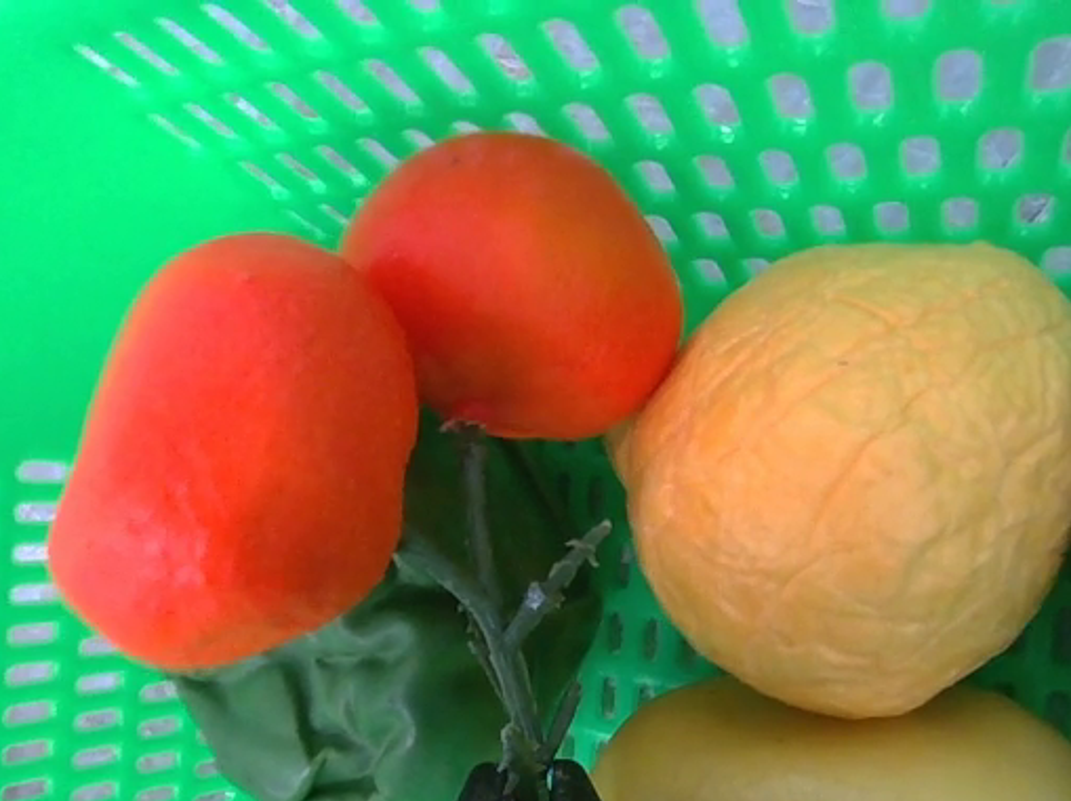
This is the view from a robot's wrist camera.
[request] How wide is the wrinkled orange-yellow fruit at pixel x=855, y=467 from the gripper's point of view? Give it in m. Digits only.
[reply] 0.046
[request] Can you tell me which is farther away, the wrinkled dark green food at pixel x=356, y=726 or the wrinkled orange-yellow fruit at pixel x=855, y=467?
[reply] wrinkled dark green food
